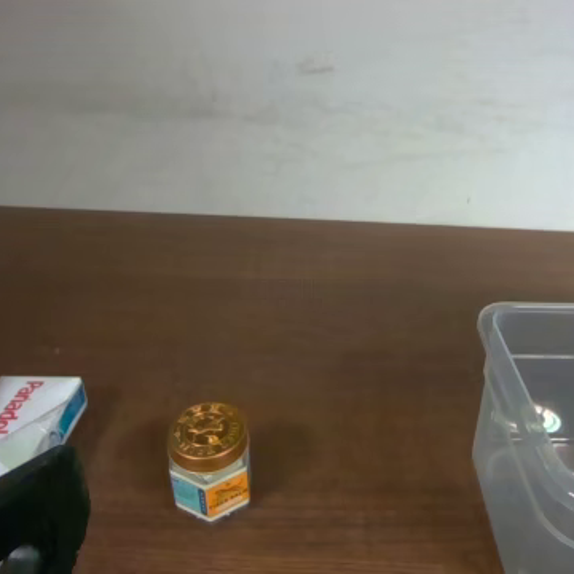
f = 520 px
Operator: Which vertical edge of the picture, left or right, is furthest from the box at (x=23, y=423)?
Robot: right
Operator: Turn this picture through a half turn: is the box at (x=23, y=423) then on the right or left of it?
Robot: right
